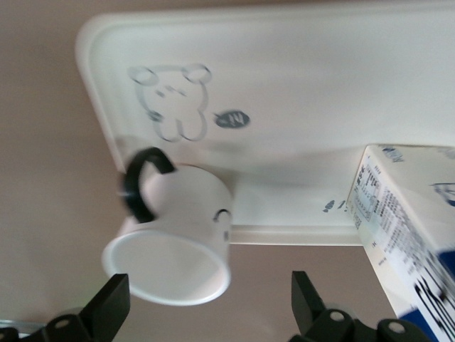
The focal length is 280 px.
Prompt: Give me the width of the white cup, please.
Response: 3.1 inches

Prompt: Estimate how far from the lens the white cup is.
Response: 9.2 inches

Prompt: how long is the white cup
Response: 4.6 inches

